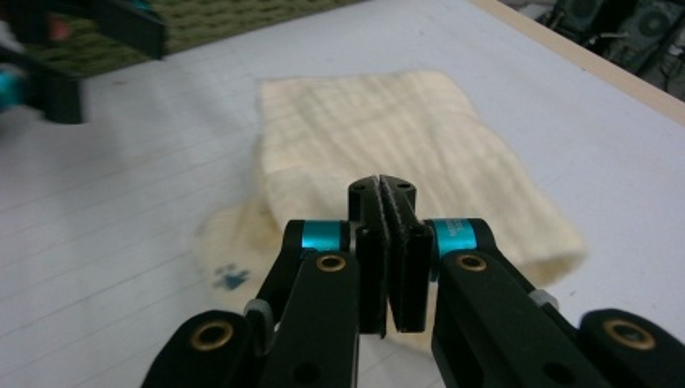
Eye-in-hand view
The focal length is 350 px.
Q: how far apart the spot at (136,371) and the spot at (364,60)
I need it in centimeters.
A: 27.2cm
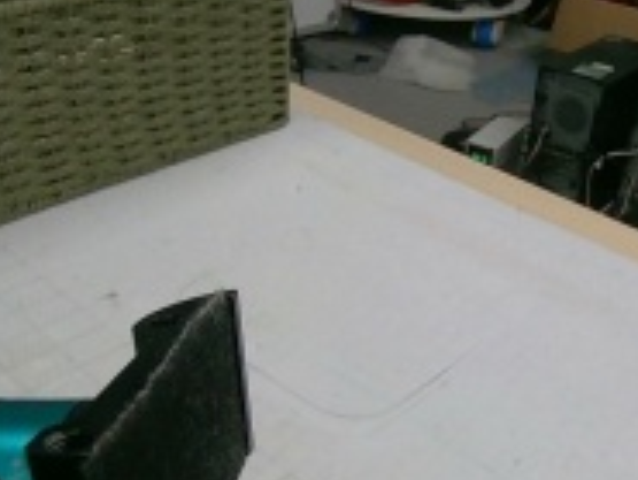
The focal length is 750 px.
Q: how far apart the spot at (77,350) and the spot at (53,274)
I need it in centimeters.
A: 7.1cm
